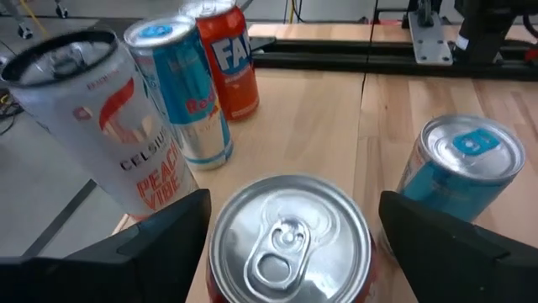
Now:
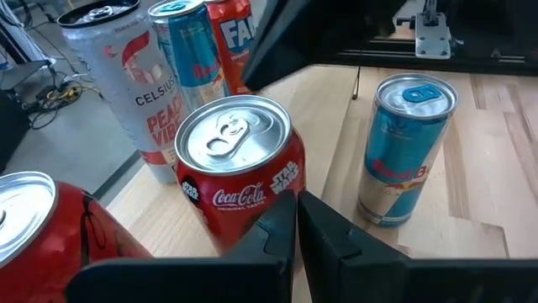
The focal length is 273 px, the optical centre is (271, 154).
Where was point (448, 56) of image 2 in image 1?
[450, 63]
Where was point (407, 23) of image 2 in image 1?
[399, 23]
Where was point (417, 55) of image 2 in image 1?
[418, 61]
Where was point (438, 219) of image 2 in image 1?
hidden
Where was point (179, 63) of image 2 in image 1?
[168, 99]
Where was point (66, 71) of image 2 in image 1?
hidden
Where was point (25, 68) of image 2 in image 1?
out of view
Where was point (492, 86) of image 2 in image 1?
[497, 94]
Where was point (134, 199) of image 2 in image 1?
hidden
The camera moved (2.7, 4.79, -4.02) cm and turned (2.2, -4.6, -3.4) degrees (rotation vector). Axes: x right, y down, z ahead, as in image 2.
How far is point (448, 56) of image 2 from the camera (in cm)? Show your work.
In image 1: (450, 63)
Lens distortion: small
Corrected for the turn = (450, 63) rotated by (-2.2, 4.6, 3.4) degrees = (486, 81)
Disparity in x = 486 - 448 = 38 px
Pixels from centre = 486 - 271 = 215 px
Depth = (focal length * move right - pixels from centre * move ahead) / disparity = (273 * 2.7 - 215 * (-4.02)) / 38 = (737.1 - (-864.3)) / 38 = 1601.4 / 38 = 42.1 cm
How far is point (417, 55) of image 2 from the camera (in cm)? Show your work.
In image 1: (418, 61)
Lens distortion: small
Corrected for the turn = (418, 61) rotated by (-2.2, 4.6, 3.4) degrees = (451, 78)
Disparity in x = 451 - 417 = 34 px
Pixels from centre = 451 - 271 = 180 px
Depth = (focal length * move right - pixels from centre * move ahead) / disparity = (273 * 2.7 - 180 * (-4.02)) / 34 = (737.1 - (-723.6)) / 34 = 1460.7 / 34 = 43.0 cm
